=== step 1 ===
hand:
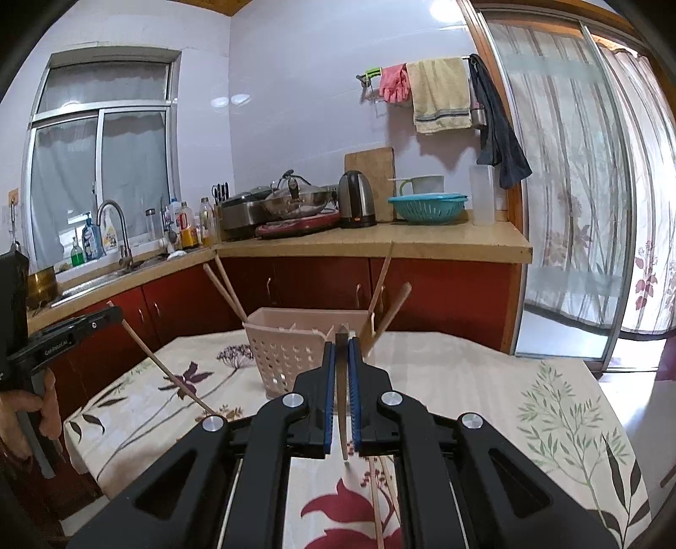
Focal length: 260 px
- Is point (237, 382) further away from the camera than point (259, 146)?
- no
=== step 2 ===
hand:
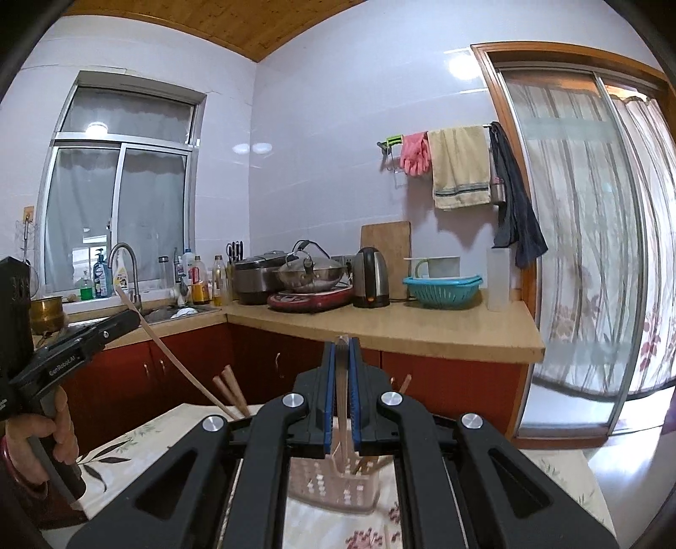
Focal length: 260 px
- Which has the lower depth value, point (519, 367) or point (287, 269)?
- point (519, 367)
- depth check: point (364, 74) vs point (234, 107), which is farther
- point (234, 107)
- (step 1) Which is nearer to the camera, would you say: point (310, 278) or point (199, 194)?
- point (310, 278)
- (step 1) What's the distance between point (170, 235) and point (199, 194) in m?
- 0.41 m
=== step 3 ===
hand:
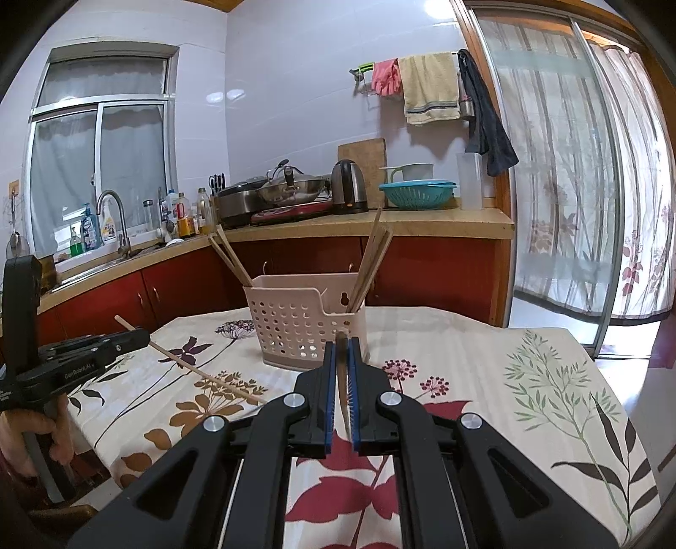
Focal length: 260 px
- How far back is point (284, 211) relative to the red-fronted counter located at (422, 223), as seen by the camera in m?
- 0.38 m
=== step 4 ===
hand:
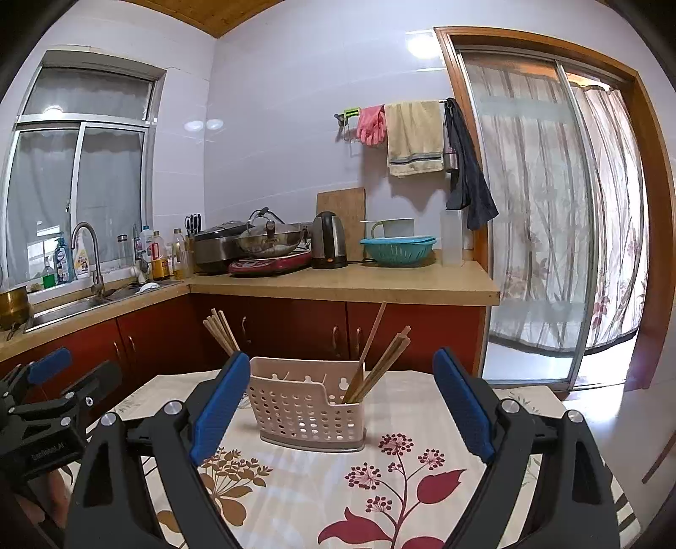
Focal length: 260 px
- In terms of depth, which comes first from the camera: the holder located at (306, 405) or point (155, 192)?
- the holder located at (306, 405)
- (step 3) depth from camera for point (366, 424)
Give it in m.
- 0.07 m
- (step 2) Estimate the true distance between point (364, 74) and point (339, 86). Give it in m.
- 0.18 m
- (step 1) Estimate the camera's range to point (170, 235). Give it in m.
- 1.21 m
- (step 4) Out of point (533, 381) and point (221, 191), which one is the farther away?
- point (221, 191)
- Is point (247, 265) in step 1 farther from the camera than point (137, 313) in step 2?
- yes
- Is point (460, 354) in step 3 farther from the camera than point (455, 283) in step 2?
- no
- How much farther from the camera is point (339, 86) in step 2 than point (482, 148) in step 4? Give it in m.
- 0.28 m
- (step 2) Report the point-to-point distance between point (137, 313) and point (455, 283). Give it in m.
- 0.83 m
